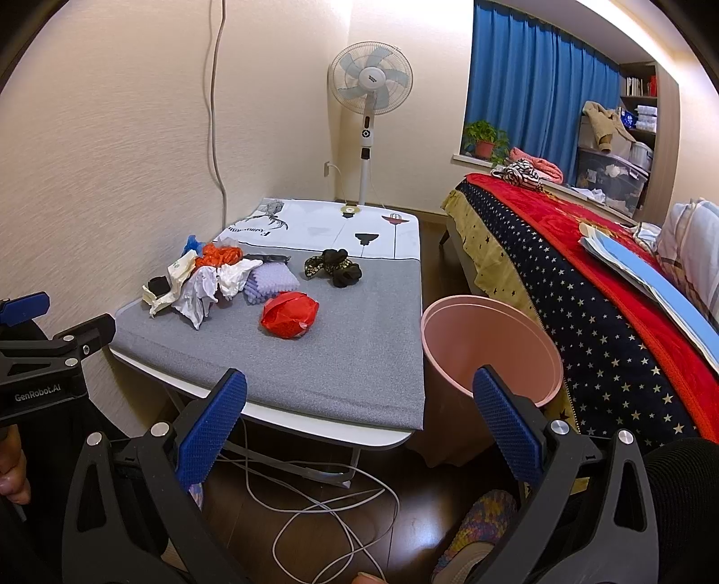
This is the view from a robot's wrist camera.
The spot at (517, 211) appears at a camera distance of 0.60m.
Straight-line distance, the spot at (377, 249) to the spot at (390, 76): 1.14m.
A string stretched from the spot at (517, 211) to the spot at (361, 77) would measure 1.05m.
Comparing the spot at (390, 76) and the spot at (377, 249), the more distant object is the spot at (390, 76).
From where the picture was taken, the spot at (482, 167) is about 1.55m away.
